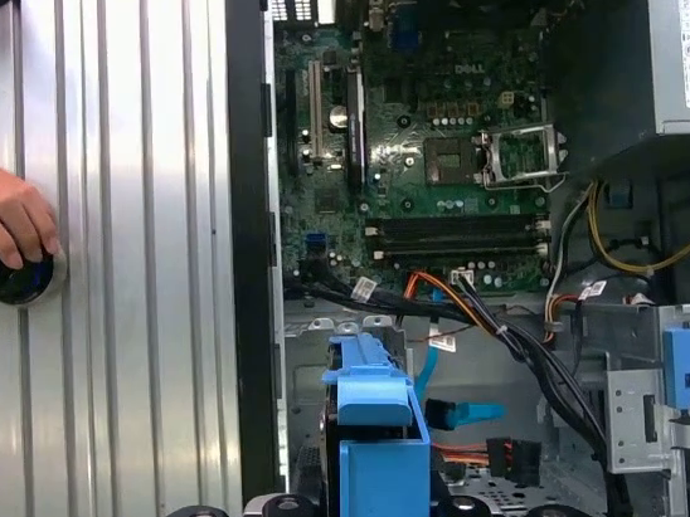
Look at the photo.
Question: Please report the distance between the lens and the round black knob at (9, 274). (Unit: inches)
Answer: 15.8 in.

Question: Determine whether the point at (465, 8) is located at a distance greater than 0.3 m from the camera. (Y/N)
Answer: Y.

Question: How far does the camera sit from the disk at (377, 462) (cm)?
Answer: 11.0 cm.

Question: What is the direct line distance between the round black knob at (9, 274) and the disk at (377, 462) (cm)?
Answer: 40.6 cm.

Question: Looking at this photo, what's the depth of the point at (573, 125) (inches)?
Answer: 16.3 in.

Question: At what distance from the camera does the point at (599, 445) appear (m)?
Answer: 0.319 m.

